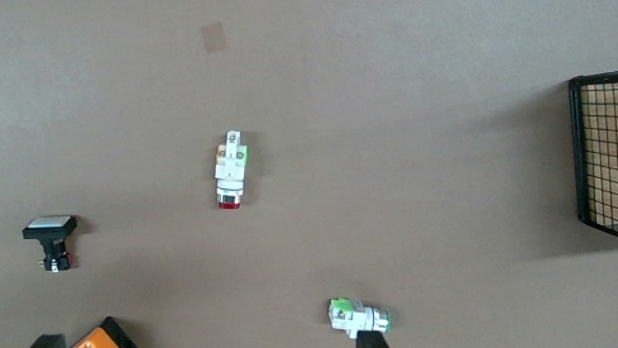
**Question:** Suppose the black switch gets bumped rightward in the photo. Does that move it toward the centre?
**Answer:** yes

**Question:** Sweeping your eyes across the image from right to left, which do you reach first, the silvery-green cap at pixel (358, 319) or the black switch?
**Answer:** the silvery-green cap

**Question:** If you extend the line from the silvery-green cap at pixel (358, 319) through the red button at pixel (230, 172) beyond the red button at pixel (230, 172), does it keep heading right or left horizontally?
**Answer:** left

